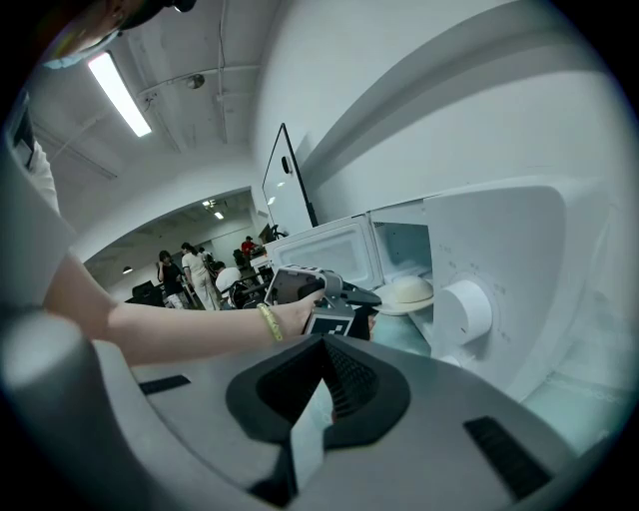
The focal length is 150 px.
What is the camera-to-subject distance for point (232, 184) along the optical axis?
238.4 centimetres

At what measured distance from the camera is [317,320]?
14.8 cm

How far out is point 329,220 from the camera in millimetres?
1287

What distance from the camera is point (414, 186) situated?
1.877 ft

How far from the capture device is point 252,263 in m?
2.344

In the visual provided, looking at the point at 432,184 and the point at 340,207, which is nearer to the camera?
the point at 432,184

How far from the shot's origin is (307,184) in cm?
137.9

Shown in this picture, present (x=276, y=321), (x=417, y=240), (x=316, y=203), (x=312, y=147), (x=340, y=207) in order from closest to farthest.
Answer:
(x=276, y=321) < (x=417, y=240) < (x=312, y=147) < (x=340, y=207) < (x=316, y=203)

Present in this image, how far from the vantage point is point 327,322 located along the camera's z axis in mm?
153

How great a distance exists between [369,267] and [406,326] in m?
0.216

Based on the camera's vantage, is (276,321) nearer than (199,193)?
Yes

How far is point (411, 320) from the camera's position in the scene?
0.307 metres

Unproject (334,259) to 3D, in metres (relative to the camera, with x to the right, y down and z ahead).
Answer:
(0.044, 0.006, 0.494)

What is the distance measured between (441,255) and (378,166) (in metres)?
0.789

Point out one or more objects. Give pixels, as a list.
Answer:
- knob [468, 309]
- plate [390, 304]

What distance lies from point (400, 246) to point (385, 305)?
0.891ft

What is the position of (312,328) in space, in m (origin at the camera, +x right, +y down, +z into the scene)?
(-0.010, 0.074, 0.149)

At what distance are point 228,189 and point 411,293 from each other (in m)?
3.121
